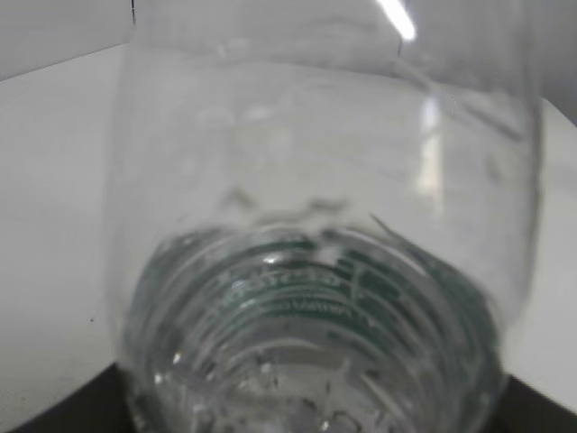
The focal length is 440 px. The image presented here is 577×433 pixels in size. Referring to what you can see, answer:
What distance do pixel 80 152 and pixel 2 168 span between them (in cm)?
5.4

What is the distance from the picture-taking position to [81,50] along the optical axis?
0.549 m

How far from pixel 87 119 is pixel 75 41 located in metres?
0.207

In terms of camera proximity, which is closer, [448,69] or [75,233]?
[75,233]

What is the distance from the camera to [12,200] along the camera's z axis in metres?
0.267

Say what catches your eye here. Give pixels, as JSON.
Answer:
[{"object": "bottle", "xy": [315, 270]}]

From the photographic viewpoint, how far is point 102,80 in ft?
1.575

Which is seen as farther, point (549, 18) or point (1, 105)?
point (549, 18)

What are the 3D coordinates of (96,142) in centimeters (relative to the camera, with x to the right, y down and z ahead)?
(-15.3, -4.8, 35.7)

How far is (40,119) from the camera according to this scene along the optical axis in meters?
0.372

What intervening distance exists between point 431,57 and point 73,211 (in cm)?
45.7

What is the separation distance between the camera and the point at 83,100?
1.390 feet

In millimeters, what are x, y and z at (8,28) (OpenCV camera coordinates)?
(-280, -173, 446)

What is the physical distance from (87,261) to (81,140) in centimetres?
15.7

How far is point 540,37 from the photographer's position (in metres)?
0.585

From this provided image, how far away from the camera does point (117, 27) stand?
0.605 m

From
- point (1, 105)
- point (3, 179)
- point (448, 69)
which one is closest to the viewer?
point (3, 179)

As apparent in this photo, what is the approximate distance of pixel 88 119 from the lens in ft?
1.279
